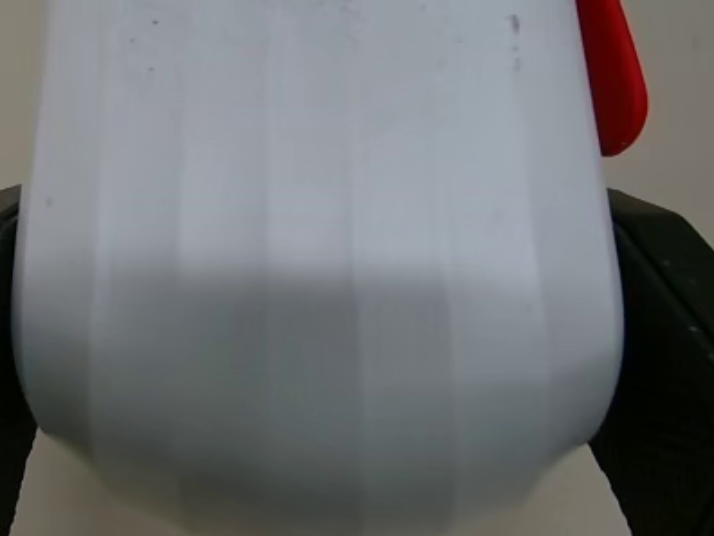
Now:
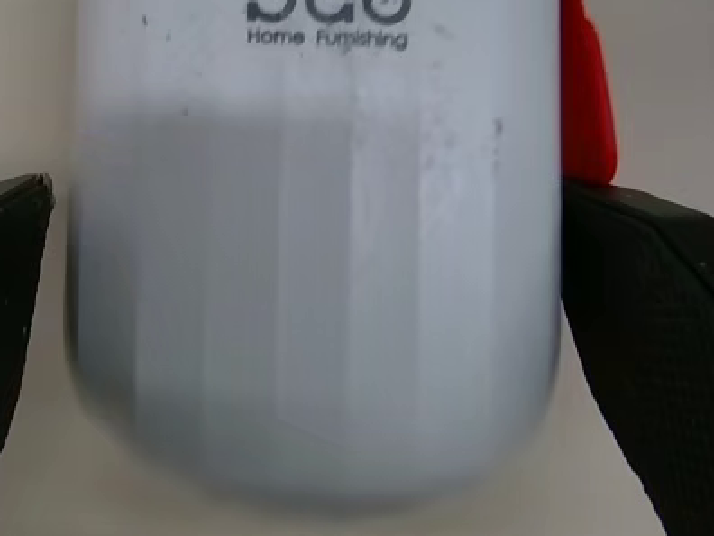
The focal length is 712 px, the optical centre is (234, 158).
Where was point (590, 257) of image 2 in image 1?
on the gripper
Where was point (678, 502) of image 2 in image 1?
on the gripper
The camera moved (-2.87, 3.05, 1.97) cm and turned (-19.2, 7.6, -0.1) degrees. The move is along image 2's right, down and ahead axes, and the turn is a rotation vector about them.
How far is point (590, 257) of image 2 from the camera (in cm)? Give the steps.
In image 1: it moves with the camera, so can't triangulate
Estimated depth ≈ 8.4 cm
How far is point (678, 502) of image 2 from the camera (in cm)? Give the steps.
In image 1: it moves with the camera, so can't triangulate
Estimated depth ≈ 6.9 cm
